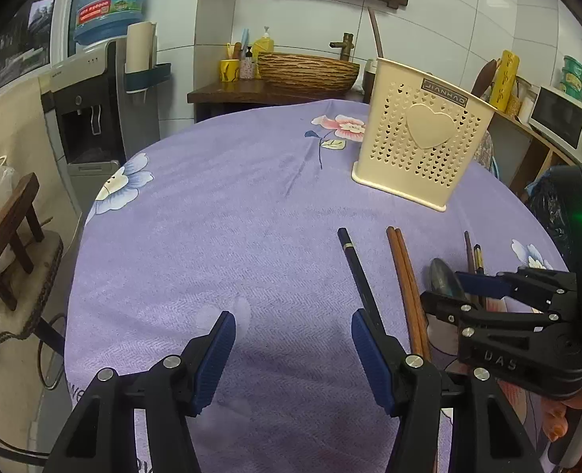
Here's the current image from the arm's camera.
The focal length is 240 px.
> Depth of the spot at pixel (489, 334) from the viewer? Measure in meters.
0.085
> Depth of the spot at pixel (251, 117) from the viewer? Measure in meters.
0.420
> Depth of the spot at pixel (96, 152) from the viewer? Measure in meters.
0.620
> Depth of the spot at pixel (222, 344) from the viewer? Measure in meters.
0.092
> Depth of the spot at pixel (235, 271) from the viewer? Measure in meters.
0.171
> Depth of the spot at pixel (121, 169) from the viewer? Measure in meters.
0.247
